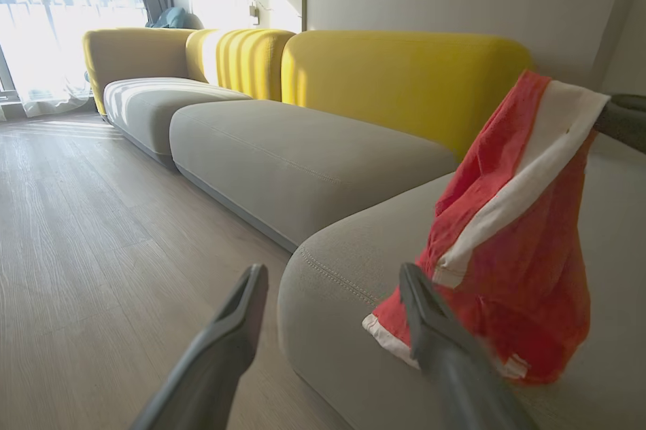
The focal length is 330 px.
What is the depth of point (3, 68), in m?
2.553
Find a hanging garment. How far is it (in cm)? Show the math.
Pixel: (520, 272)
Endpoints: (434, 220), (578, 231)
Size in the image = √((578 - 434)² + (231 - 220)²) = 144 px
True size ≈ 10.3 cm
Depth = focal length × true size / size in the image = 330 × 10.3 / 144 = 23.6 cm
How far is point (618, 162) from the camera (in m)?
1.001
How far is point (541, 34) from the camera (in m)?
1.110
